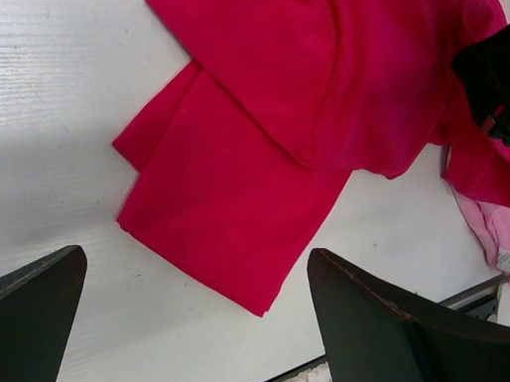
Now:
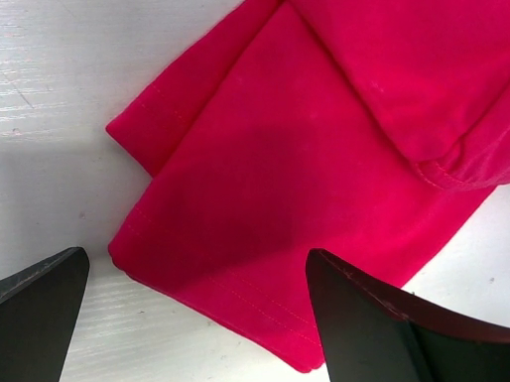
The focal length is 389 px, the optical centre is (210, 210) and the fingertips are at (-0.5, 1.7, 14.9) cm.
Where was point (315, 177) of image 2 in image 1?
[237, 168]
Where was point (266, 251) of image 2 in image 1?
[217, 220]
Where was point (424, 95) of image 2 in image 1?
[284, 112]
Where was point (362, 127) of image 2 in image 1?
[258, 135]
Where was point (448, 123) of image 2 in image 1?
[302, 125]
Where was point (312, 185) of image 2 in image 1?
[236, 173]
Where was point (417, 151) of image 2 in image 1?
[291, 144]
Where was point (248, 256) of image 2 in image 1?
[206, 224]
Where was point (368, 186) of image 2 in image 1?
[270, 172]
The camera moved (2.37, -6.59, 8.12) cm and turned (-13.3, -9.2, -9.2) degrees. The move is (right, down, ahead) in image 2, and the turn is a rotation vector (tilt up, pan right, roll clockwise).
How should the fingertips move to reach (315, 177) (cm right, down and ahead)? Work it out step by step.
Match in image 1: (237, 168)
Lens distortion: small
Without the rotation = (237, 168) rotated by (13.3, 9.2, 9.2) degrees = (319, 81)
Disparity in y = 81 - 177 = -96 px
Pixels from centre = 81 - 210 = -129 px
Depth = (focal length * move down - pixels from centre * move ahead) / disparity = (389 * (-6.59) - (-129) * 8.12) / (-96) = (-2563.51 - (-1047.48)) / (-96) = -1516.03 / (-96) = 15.8 cm
Right of the camera = (x - centre x) * depth / focal length = (315 - 210) * 15.8 / 389 = 4.3 cm
Down from the camera = (y - centre y) * depth / focal length = (177 - 210) * 15.8 / 389 = -1.3 cm
From the fingertips = (right, down, depth) - fingertips = (4.3, -1.3, 15.8) - (-0.5, 1.7, 14.9) = (4.8, -3.0, 0.9) cm
Between the fingers? no
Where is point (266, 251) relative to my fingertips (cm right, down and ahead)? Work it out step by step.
Match in image 1: (217, 220)
Lens distortion: small
Without the rotation = (217, 220) rotated by (13.3, 9.2, 9.2) degrees = (287, 134)
Disparity in y = 134 - 251 = -117 px
Pixels from centre = 134 - 210 = -76 px
Depth = (focal length * move down - pixels from centre * move ahead) / disparity = (389 * (-6.59) - (-76) * 8.12) / (-117) = (-2563.51 - (-617.12)) / (-117) = -1946.39 / (-117) = 16.6 cm
Right of the camera = (x - centre x) * depth / focal length = (266 - 210) * 16.6 / 389 = 2.4 cm
Down from the camera = (y - centre y) * depth / focal length = (251 - 210) * 16.6 / 389 = 1.7 cm
From the fingertips = (right, down, depth) - fingertips = (2.4, 1.7, 16.6) - (-0.5, 1.7, 14.9) = (2.9, 0.0, 1.7) cm
Between the fingers? maybe
